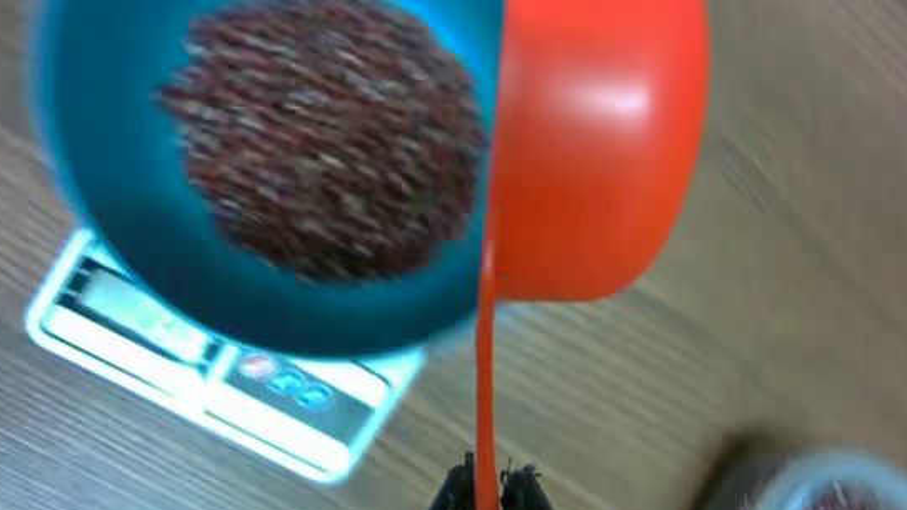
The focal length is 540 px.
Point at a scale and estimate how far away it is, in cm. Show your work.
Position in the image: (299, 409)
Edges: (35, 297), (386, 421)
Size in the image = √((386 − 35)² + (421 − 297)²) = 372 px
True size ≈ 15.7 cm
Distance = focal length × true size ÷ size in the image = 540 × 15.7 ÷ 372 = 22.8 cm
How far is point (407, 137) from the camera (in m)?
0.223
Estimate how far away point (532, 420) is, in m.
0.300
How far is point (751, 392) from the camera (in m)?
0.333
